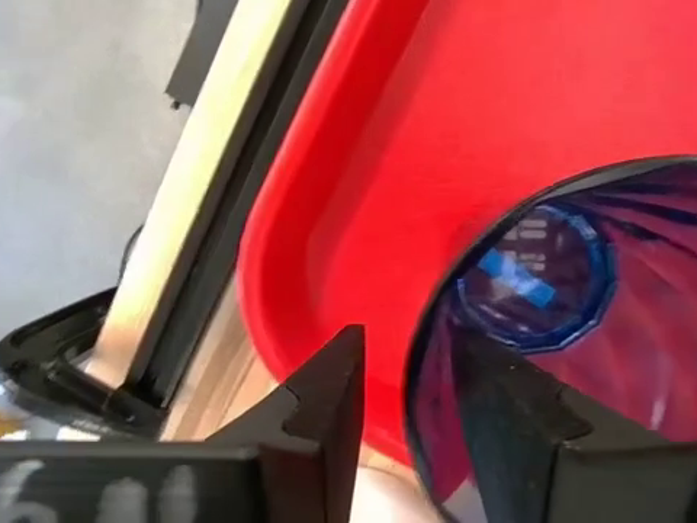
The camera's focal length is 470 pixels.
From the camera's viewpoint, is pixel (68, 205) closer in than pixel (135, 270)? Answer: no
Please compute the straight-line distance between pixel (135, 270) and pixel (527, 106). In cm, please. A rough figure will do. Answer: 16 centimetres
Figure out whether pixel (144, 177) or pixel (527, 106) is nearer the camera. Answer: pixel (527, 106)
